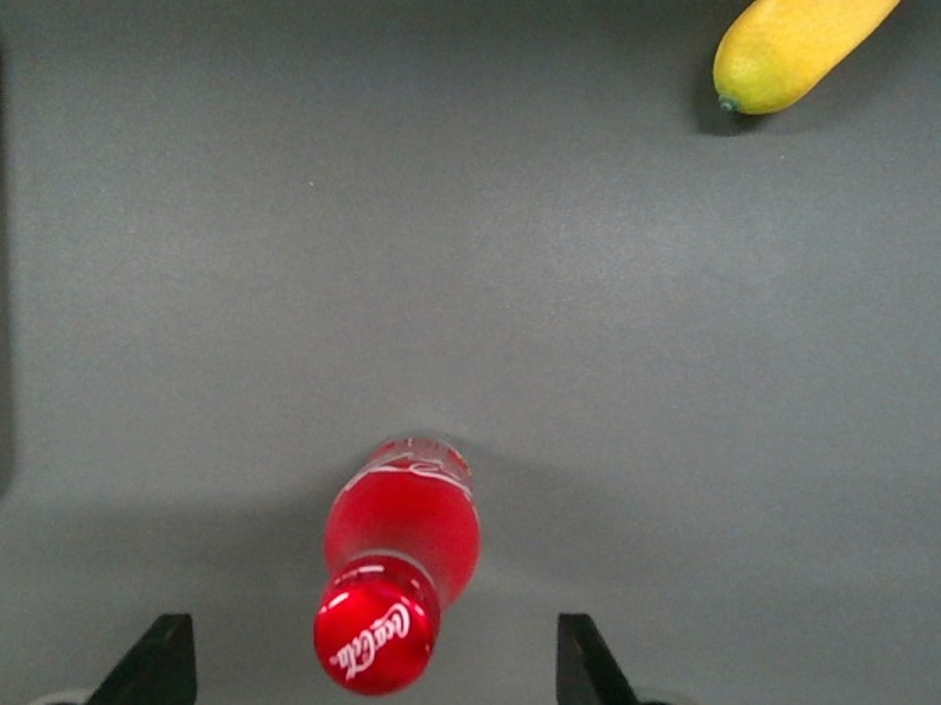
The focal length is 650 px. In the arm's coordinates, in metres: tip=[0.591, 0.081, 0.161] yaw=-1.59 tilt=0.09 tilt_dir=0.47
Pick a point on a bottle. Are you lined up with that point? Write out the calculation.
Bottle: pixel (403, 527)
Where the gripper would land: (368, 628)
Error right in the picture ~ 0.008 m
Error up in the picture ~ 0.019 m
Picture right, in the arm's axes = (cos(yaw), sin(yaw)) = (cos(-1.59), sin(-1.59)) = (-0.019, -1.000)
Picture up, in the arm's axes = (-sin(yaw), cos(yaw)) = (1.000, -0.019)
Move = error right * picture right + error up * picture up = 0.008 * (-0.019, -1.000) + 0.019 * (1.000, -0.019) = (0.019, -0.008) m
Goal = tip + move = (0.591, 0.081) + (0.019, -0.008) = (0.610, 0.073) m
Distance to move = sqrt(0.019**2 + (-0.008)**2) = 0.021 m
Lined up (within 0.02 m)? 0.021 >= 0.02, so no
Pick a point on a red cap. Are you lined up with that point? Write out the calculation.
Red cap: pixel (376, 619)
Where the gripper would land: (368, 628)
Error right in the picture ~ 0.004 m
Error up in the picture ~ 0.009 m
Picture right, in the arm's axes = (cos(yaw), sin(yaw)) = (cos(-1.59), sin(-1.59)) = (-0.019, -1.000)
Picture up, in the arm's axes = (-sin(yaw), cos(yaw)) = (1.000, -0.019)
Move = error right * picture right + error up * picture up = 0.004 * (-0.019, -1.000) + 0.009 * (1.000, -0.019) = (0.009, -0.004) m
Goal = tip + move = (0.591, 0.081) + (0.009, -0.004) = (0.600, 0.077) m
Distance to move = sqrt(0.009**2 + (-0.004)**2) = 0.010 m
Lined up (within 0.02 m)? 0.010 < 0.02, so yes
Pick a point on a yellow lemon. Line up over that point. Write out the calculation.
Yellow lemon: pixel (785, 43)
Where the gripper would land: (368, 628)
Error right in the picture ~ 0.160 m
Error up in the picture ~ 0.193 m
Picture right, in the arm's axes = (cos(yaw), sin(yaw)) = (cos(-1.59), sin(-1.59)) = (-0.019, -1.000)
Picture up, in the arm's axes = (-sin(yaw), cos(yaw)) = (1.000, -0.019)
Move = error right * picture right + error up * picture up = 0.160 * (-0.019, -1.000) + 0.193 * (1.000, -0.019) = (0.190, -0.164) m
Goal = tip + move = (0.591, 0.081) + (0.190, -0.164) = (0.781, -0.083) m
Distance to move = sqrt(0.190**2 + (-0.164)**2) = 0.251 m
Lined up before the move (within 0.02 m)? 0.251 >= 0.02, so no
